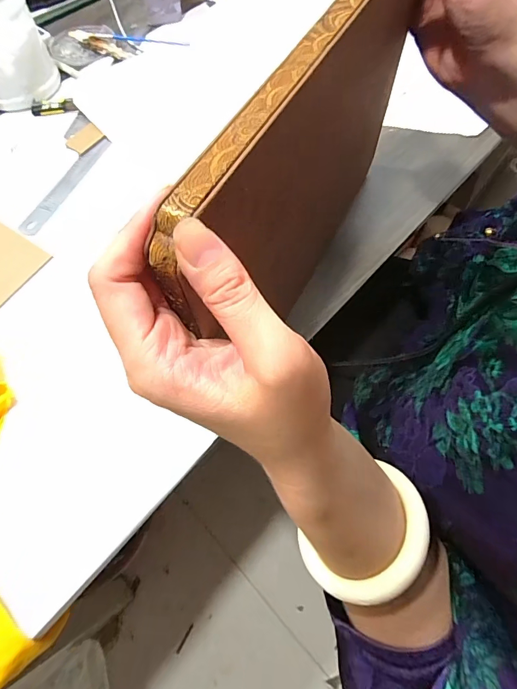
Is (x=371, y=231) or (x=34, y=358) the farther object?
(x=371, y=231)

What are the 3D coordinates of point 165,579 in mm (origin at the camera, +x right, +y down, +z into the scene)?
(-219, 520, 973)

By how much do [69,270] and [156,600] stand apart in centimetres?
84.6

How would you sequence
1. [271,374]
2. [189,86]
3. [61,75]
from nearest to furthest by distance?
[271,374], [61,75], [189,86]

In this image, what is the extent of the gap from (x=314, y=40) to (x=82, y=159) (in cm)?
39.3

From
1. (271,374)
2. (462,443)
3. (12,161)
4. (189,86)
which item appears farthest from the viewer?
(189,86)

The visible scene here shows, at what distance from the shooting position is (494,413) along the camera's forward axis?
23.7 cm

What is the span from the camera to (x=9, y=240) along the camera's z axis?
1.375 ft

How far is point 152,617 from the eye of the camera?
0.944 m

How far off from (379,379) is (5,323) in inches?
15.62

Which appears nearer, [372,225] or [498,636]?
[498,636]

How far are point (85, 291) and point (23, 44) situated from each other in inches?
14.77

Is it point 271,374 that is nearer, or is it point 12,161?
point 271,374

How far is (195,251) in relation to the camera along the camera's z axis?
136 millimetres

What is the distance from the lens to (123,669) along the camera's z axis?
0.899 m

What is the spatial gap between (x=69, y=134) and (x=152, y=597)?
0.969m

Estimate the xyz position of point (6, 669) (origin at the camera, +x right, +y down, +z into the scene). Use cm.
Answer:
(-17.4, 21.6, 29.3)

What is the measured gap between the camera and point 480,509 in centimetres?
23.1

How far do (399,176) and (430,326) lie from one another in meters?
0.182

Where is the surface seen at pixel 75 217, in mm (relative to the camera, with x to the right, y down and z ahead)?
(-217, -154, 425)

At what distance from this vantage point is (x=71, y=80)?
0.521 meters

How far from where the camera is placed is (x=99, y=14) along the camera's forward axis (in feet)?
2.047

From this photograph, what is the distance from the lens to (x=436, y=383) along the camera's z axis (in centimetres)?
30.4
